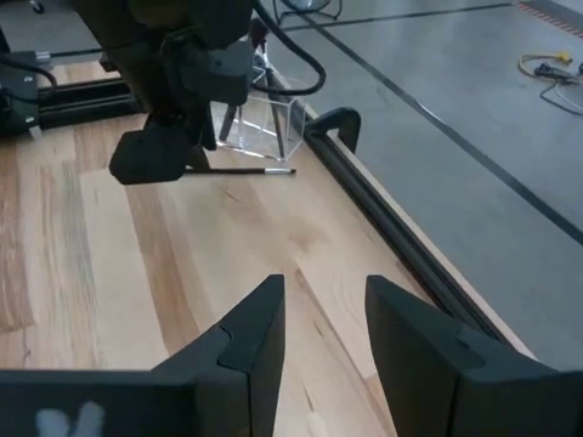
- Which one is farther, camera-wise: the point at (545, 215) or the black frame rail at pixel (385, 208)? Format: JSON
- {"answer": "point at (545, 215)"}
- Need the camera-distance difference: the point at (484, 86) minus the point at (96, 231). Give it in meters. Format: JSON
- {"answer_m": 2.169}
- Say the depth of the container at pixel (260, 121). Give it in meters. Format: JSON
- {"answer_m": 0.464}
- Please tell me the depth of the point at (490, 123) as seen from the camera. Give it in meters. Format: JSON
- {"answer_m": 2.236}
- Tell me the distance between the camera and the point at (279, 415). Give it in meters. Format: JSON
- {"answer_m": 0.275}
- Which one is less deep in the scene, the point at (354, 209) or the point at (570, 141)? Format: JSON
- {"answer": "point at (354, 209)"}
